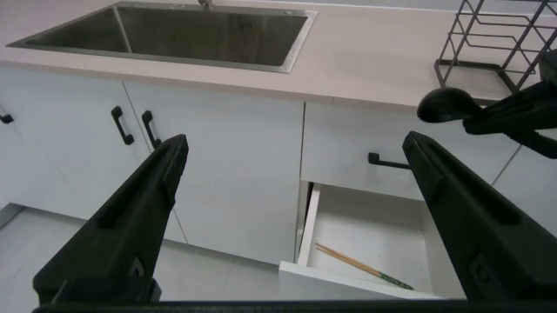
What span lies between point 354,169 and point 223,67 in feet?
1.13

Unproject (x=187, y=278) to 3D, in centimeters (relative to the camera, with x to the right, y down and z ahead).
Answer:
(-31.6, 41.3, 101.0)

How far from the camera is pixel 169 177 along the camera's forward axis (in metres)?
0.11

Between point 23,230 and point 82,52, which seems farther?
point 23,230

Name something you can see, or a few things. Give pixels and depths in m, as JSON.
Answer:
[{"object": "open drawer", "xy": [370, 230], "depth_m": 0.771}]

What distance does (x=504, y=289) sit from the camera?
73mm

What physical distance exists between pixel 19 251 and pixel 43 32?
837 millimetres

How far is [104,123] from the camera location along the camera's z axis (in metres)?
0.69

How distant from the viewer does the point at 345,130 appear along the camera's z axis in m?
0.55

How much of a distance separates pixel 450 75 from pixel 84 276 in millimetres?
646

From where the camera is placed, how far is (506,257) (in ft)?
0.23

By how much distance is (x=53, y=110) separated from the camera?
706 mm

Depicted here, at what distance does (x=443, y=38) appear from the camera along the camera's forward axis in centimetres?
70.3

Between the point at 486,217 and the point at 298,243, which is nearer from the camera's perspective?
the point at 486,217

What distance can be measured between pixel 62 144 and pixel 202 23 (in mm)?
543

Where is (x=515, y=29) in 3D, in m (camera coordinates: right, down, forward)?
(0.658, -0.367, 0.787)

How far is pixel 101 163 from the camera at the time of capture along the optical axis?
80.1cm

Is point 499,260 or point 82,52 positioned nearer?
point 499,260
